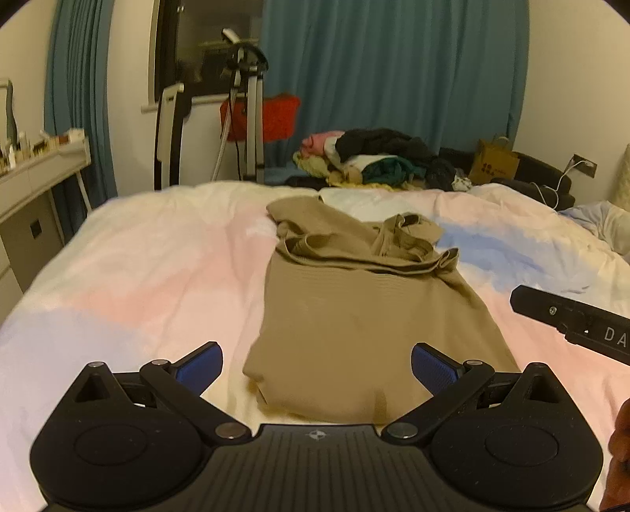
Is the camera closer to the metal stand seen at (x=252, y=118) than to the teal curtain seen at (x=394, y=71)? Yes
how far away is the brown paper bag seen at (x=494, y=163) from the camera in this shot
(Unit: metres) Approximately 1.390 metres
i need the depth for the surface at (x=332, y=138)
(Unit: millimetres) Approximately 1254 millimetres
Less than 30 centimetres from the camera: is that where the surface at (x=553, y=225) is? No
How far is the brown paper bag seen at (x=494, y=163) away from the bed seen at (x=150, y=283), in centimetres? Approximately 175.6 centimetres
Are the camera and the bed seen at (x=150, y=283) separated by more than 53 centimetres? No
